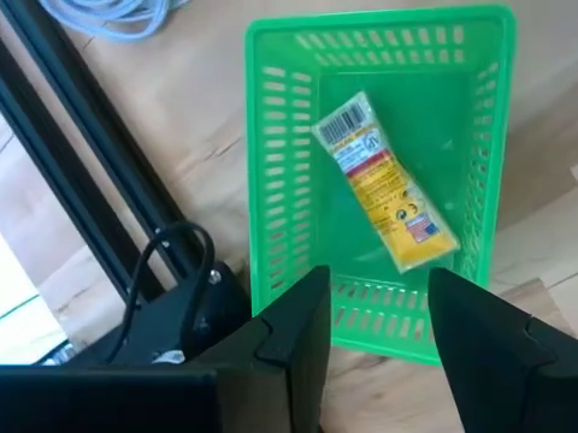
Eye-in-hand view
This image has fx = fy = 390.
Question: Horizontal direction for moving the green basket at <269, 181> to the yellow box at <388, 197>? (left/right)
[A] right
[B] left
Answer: A

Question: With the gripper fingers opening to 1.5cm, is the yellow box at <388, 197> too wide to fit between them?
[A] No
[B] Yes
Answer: B

